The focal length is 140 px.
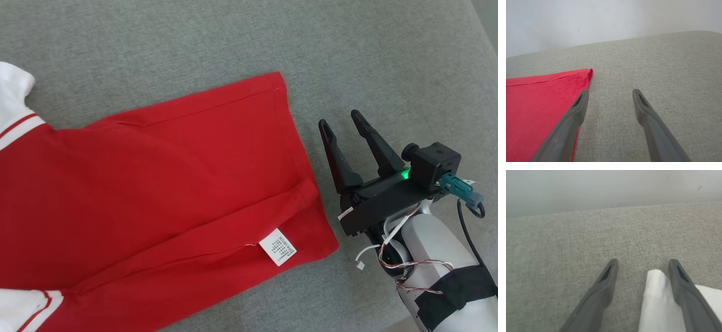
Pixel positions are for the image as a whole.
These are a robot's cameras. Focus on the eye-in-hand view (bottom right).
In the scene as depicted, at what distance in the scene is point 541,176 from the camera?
0.193 meters

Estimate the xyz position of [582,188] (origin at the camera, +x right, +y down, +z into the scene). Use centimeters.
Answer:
(-4.5, -9.1, 22.1)

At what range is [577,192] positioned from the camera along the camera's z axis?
0.225 m

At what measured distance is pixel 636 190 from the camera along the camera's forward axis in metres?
0.244

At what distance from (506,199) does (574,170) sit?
98 millimetres

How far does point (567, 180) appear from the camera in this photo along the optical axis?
0.672 ft

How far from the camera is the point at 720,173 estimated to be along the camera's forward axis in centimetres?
23.7

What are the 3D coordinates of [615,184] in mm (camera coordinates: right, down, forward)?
(3, -104, 225)

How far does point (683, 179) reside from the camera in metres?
0.240

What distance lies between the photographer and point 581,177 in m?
0.205

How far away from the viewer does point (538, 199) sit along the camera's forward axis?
0.221 metres
